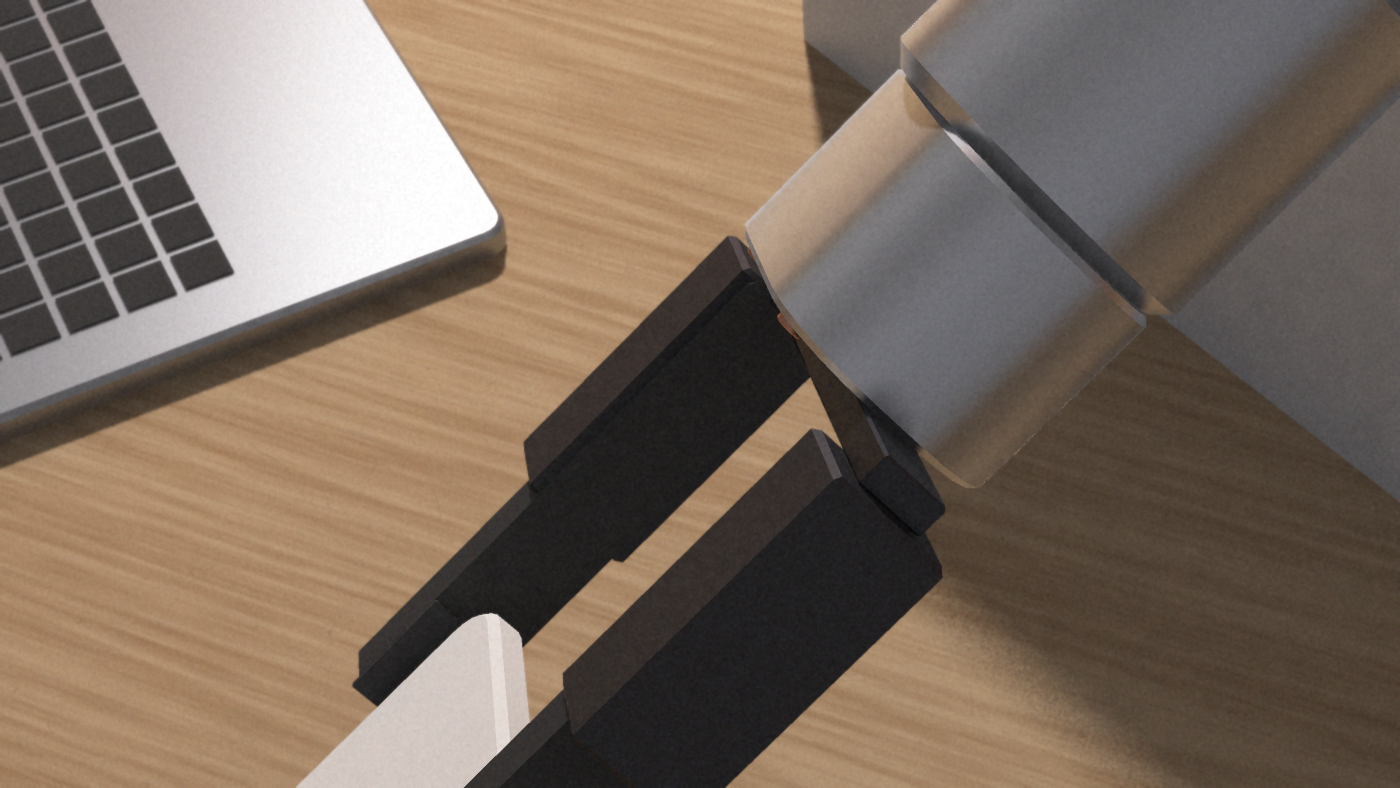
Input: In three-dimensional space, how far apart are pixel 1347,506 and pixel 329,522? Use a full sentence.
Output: The estimated distance from pixel 329,522 to pixel 1347,506 is 29.7 centimeters.
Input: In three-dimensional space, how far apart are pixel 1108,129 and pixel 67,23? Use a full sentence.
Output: The estimated distance from pixel 67,23 to pixel 1108,129 is 64.7 centimeters.
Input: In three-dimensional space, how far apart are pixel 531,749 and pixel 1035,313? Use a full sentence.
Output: The estimated distance from pixel 1035,313 to pixel 531,749 is 9.7 centimeters.
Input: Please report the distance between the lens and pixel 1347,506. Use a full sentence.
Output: The distance from the camera to pixel 1347,506 is 84.0 centimeters.
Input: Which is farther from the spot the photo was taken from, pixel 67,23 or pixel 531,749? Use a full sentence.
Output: Of pixel 67,23 and pixel 531,749, the one sitting further away is pixel 67,23.
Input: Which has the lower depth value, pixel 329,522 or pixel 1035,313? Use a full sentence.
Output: From the camera's viewpoint, the closer of pixel 329,522 and pixel 1035,313 is pixel 1035,313.
